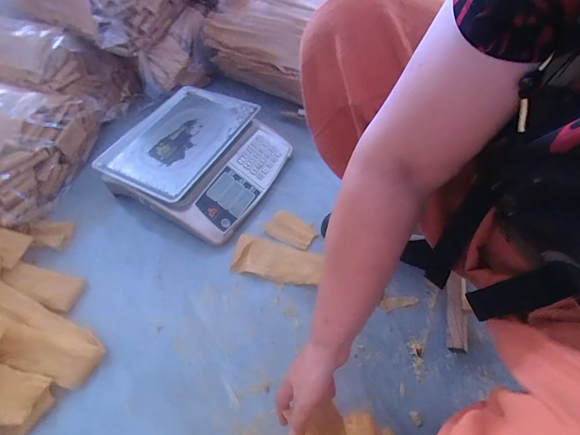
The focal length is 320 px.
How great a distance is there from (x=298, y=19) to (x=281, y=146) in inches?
13.11

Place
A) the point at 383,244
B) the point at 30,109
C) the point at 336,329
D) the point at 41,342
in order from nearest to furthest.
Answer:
the point at 383,244 < the point at 336,329 < the point at 41,342 < the point at 30,109

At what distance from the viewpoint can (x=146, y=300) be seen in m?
0.647

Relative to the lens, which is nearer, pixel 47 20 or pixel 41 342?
pixel 41 342

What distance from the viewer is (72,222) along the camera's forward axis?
0.757 metres

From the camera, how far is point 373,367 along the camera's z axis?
0.555m

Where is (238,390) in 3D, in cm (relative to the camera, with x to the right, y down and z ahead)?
(-8.7, 29.3, 54.8)

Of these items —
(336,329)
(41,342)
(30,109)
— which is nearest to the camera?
(336,329)

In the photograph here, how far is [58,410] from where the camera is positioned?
53.5cm

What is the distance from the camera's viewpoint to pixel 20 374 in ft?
1.781

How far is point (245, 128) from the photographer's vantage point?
775mm

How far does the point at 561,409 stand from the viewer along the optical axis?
0.548ft

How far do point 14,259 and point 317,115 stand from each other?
0.688 metres

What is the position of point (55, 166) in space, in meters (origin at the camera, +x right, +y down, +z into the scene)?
(-0.568, -0.124, 0.788)

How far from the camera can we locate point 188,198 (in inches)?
27.12

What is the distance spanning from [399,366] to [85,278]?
0.636 metres

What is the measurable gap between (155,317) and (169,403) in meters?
0.157

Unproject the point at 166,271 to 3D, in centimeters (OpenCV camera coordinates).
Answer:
(-26.0, 11.4, 68.3)

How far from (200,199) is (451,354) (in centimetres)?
56.5

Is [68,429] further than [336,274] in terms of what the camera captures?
Yes

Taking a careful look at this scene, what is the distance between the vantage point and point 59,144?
2.585 ft

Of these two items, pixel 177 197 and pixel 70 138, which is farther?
pixel 70 138

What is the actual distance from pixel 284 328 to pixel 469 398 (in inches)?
12.68
